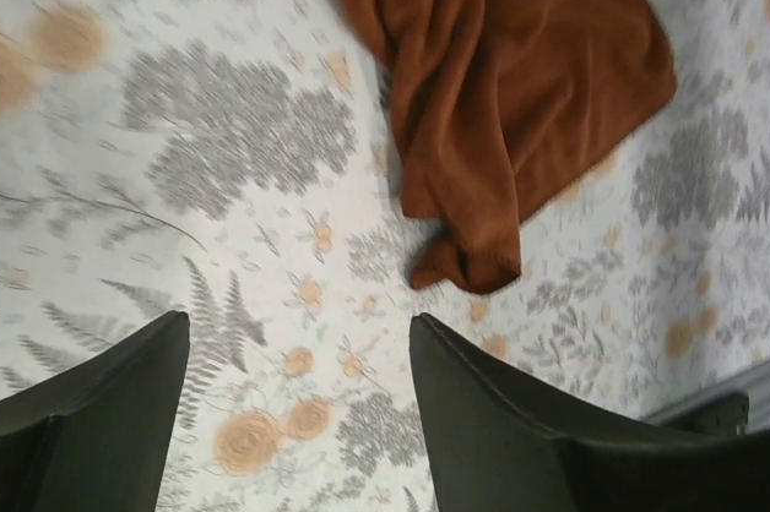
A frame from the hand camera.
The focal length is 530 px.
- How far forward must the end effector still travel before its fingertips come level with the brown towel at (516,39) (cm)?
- 23.3 centimetres
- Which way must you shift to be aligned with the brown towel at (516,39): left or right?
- right
